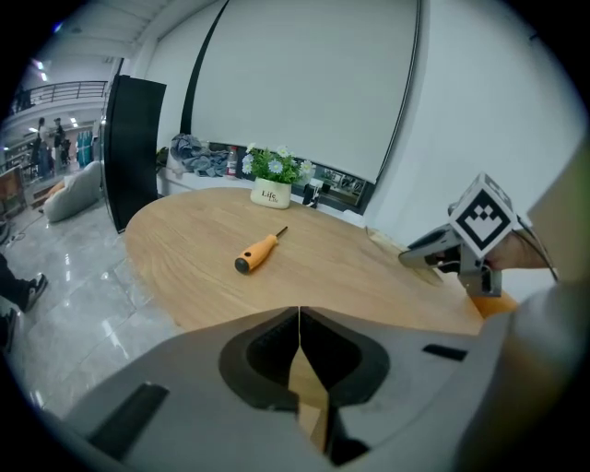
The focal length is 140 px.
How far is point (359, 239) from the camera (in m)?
0.389
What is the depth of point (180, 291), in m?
0.122
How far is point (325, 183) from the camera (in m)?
1.120
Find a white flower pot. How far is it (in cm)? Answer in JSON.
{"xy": [267, 194], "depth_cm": 38.7}
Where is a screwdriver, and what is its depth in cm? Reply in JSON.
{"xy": [256, 253], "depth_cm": 18.4}
